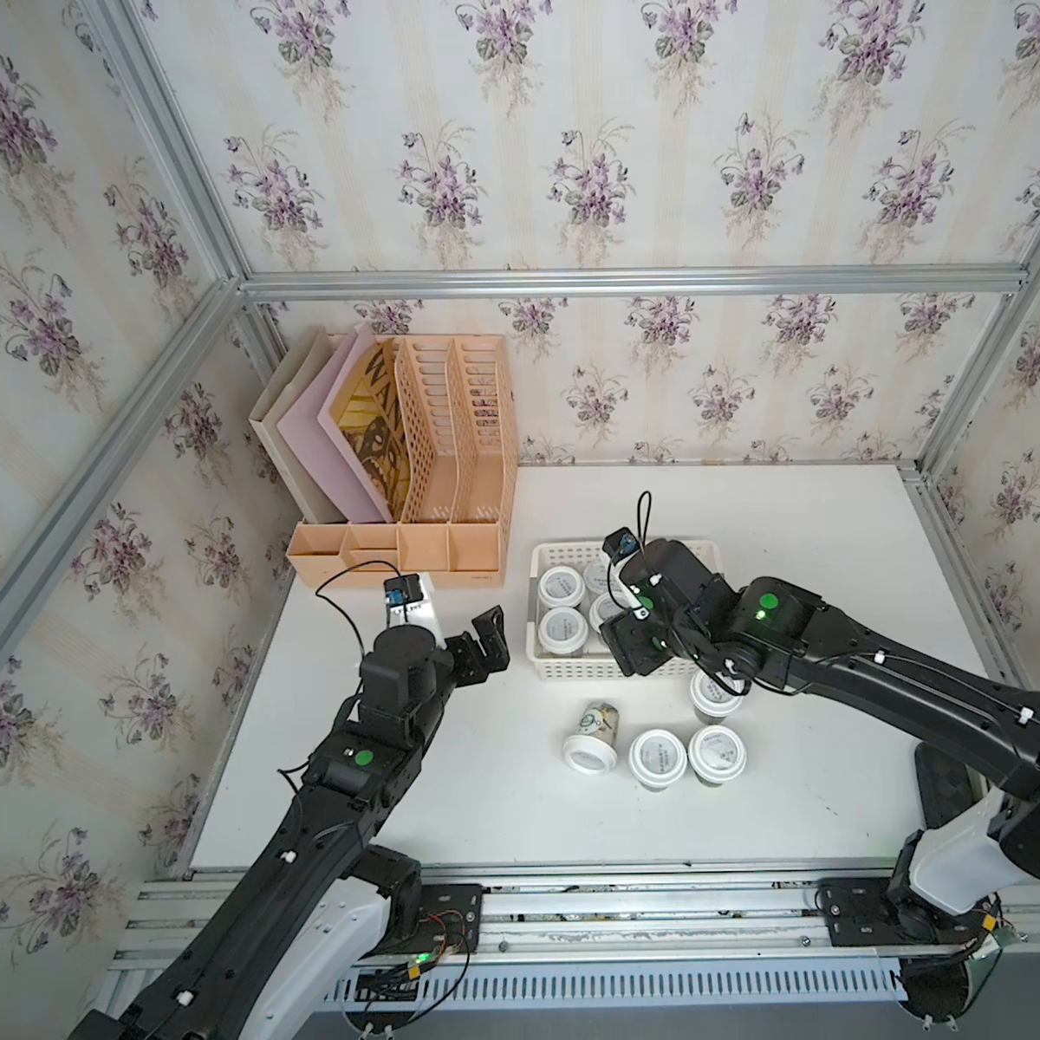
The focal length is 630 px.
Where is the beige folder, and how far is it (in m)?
(308, 492), 0.963 m
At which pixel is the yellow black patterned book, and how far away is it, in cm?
(384, 461), 103.3 cm
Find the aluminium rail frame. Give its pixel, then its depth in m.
(575, 940), 0.735 m
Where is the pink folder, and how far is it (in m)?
(331, 464), 0.936 m
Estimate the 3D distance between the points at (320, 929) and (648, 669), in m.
0.38
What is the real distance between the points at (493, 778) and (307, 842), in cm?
55.4
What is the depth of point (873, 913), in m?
0.75
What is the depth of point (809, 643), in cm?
49.7
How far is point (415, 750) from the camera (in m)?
0.59
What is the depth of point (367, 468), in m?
0.98
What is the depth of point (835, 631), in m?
0.50
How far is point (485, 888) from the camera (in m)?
0.78
